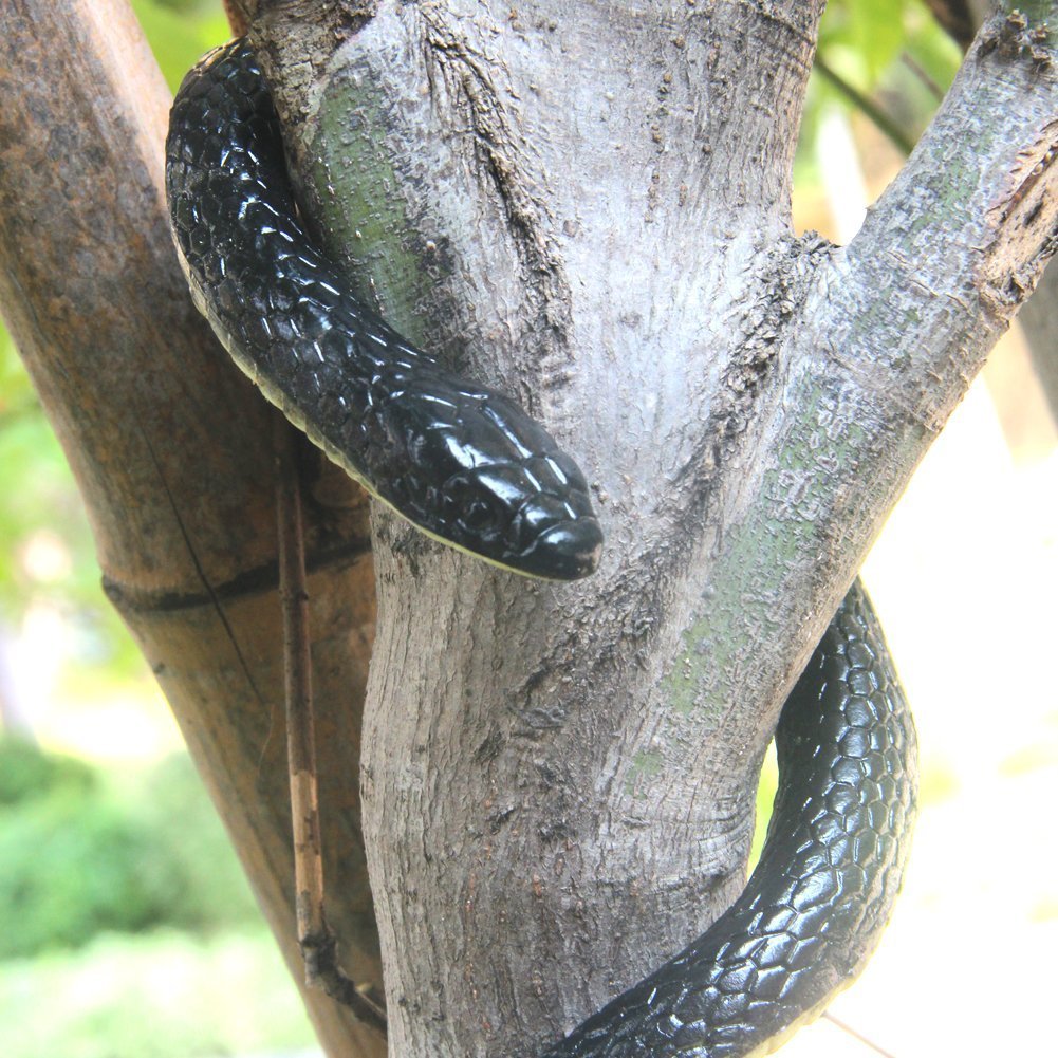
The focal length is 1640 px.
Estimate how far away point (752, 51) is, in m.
0.24
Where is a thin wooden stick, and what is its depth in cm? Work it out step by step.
Location: (305, 746)
Endpoints: (276, 411), (335, 1000)
Apparent size = √((335 - 276)² + (1000 - 411)²) = 592 px
True size ≈ 10.5 cm
Distance from the camera = focal length × true size / apparent size = 1640 × 10.5 / 592 = 29.1 cm
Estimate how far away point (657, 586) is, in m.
0.23
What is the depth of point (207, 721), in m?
0.30
